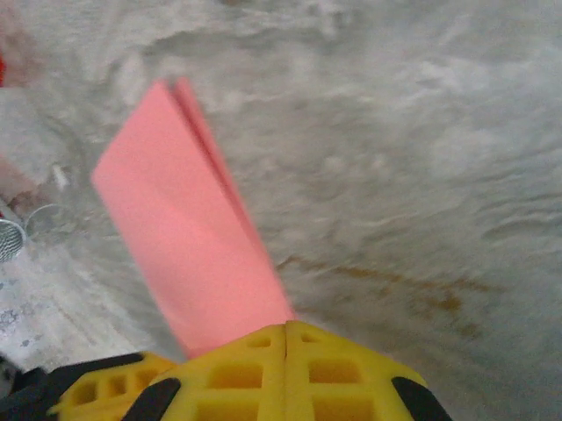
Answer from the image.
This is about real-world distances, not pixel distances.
Straight-line distance, the point at column 390, row 239 to the point at column 398, row 376: 1.1 inches.
The estimated depth of the point at column 398, row 376 from the camera is 2.5 inches.
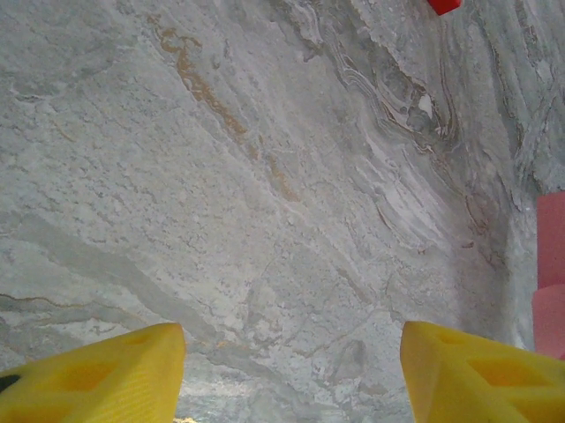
Straight-line distance, the point at column 476, row 77 to the point at column 306, row 105: 9.1 inches.
The estimated depth of the point at column 356, row 331 from the camera is 10.0 inches.
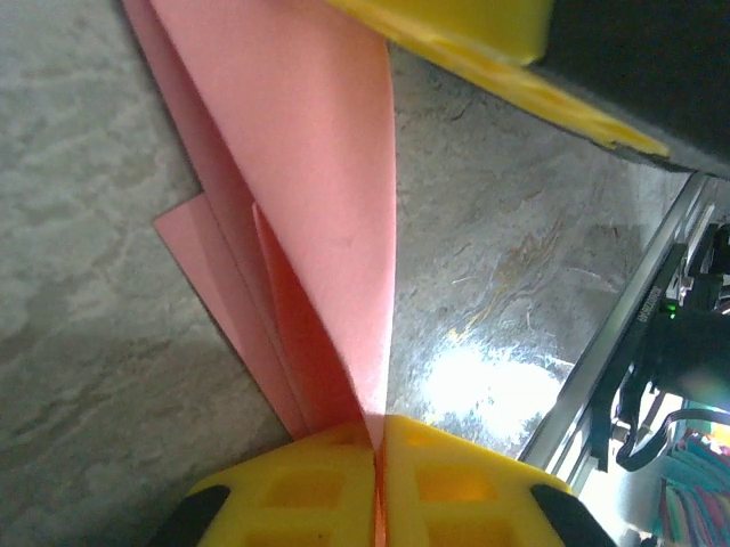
Straight-line distance, the point at column 240, row 96 to the point at column 492, row 124: 3.0 inches.
The estimated depth of the point at column 487, row 229 from the camera is 4.9 inches.
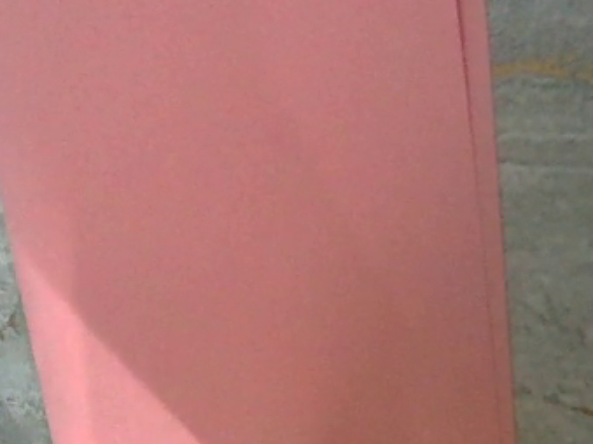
Straight-line distance, the point at column 83, row 74 to the point at column 100, row 81: 0.2 inches.
The estimated depth of the point at column 396, row 102 from the camera is 2.9 inches.
